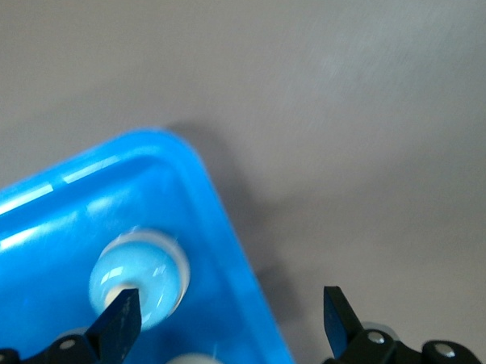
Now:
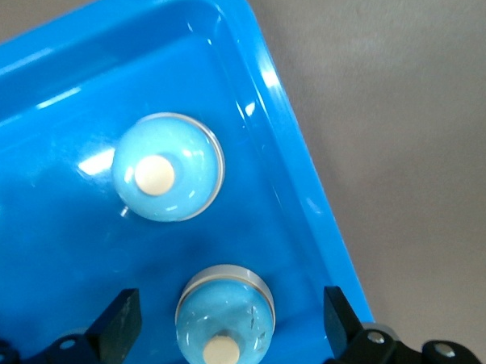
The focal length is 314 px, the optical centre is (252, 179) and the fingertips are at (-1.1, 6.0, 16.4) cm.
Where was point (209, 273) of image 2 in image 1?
[182, 362]
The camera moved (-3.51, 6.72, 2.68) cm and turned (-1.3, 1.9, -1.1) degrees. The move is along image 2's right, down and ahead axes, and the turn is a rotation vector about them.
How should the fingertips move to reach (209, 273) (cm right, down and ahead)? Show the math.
Match in image 1: (182, 362)
Lens distortion: small
Corrected for the turn = (182, 362) rotated by (1.3, -1.9, 1.1) degrees = (169, 353)
Parallax in y = 353 - 273 = 80 px
Pixels from centre = 353 - 179 = 174 px
Depth = (focal length * move down - pixels from centre * move ahead) / parallax = (314 * 6.72 - 174 * 2.68) / 80 = (2110.08 - 466.32) / 80 = 1643.76 / 80 = 20.5 cm
Right of the camera = (x - centre x) * depth / focal length = (209 - 252) * 20.5 / 314 = -2.8 cm
Down from the camera = (y - centre y) * depth / focal length = (273 - 179) * 20.5 / 314 = 6.1 cm
Offset = (right, down, depth) - fingertips = (-2.8, 6.1, 20.5) - (-1.1, 6.0, 16.4) = (-1.7, 0.1, 4.1) cm
Between the fingers? no
